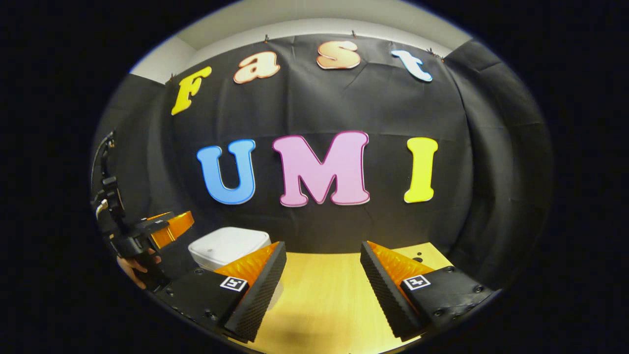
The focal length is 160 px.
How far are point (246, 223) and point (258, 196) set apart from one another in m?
0.20

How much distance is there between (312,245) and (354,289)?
1.073ft

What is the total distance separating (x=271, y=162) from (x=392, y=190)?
0.51 m

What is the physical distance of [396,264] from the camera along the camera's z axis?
0.293 feet

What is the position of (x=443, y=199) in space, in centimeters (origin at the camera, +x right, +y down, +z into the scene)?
(61.9, 10.2, 57.3)

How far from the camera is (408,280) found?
62 millimetres

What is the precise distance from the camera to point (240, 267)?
9.0 cm

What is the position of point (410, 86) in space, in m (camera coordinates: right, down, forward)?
(0.422, -0.483, 0.482)

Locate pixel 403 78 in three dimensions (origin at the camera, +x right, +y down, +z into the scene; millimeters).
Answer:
(399, -533, 476)

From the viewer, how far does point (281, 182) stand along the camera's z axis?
2.001 ft

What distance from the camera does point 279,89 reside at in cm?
53.0

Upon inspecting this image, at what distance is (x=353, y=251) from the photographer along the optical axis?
699 mm

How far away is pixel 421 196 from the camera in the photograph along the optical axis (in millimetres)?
578

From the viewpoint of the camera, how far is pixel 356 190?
590mm

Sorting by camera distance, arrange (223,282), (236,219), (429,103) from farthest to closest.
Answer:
(236,219) → (429,103) → (223,282)

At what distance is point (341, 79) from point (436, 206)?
779 mm

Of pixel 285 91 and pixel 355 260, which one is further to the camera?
pixel 355 260

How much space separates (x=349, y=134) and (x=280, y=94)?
0.34 m

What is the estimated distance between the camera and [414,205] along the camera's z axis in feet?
1.94

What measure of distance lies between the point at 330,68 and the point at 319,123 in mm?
313

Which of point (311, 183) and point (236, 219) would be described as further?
point (236, 219)

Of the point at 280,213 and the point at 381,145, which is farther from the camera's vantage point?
the point at 280,213

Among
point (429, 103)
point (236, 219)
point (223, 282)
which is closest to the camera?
point (223, 282)
